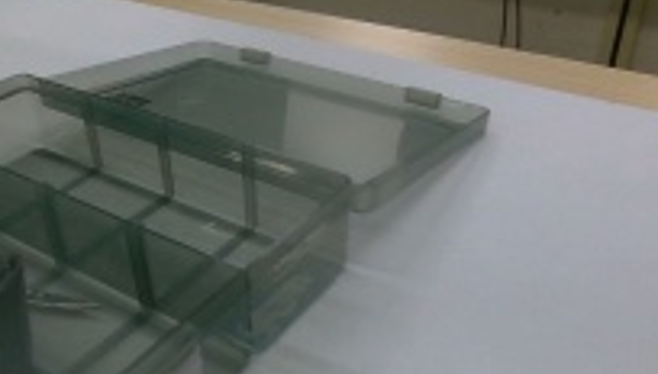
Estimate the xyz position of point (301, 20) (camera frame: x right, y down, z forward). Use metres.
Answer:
(-0.024, -0.137, 0.596)

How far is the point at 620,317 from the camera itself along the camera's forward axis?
0.254m

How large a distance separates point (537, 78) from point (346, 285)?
0.913 feet

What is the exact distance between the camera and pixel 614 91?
47.0 cm

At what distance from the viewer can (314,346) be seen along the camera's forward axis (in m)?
0.241

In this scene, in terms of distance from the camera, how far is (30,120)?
1.168 feet

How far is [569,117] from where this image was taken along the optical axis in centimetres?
38.9

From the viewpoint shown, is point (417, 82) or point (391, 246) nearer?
point (391, 246)

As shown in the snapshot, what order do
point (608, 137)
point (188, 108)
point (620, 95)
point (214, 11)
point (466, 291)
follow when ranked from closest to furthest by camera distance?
point (466, 291)
point (608, 137)
point (188, 108)
point (620, 95)
point (214, 11)

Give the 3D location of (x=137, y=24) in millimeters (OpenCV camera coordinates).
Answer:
(-142, -120, 521)

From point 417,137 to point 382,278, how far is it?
0.353ft

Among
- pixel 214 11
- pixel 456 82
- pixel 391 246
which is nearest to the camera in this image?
pixel 391 246

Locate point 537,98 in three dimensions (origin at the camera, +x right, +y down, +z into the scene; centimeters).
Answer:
(11.8, -5.0, 41.1)

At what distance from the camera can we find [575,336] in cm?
24.6

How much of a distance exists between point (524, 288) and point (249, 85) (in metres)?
0.220

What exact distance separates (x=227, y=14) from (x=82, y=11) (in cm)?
12.0

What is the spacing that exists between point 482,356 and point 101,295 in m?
0.142

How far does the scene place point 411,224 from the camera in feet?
0.999

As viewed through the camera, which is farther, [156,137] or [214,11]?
[214,11]

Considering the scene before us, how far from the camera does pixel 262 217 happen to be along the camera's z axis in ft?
0.967

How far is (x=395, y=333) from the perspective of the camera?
24.7 centimetres

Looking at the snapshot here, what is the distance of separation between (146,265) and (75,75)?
241 millimetres

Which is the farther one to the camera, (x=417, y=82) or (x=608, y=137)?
(x=417, y=82)
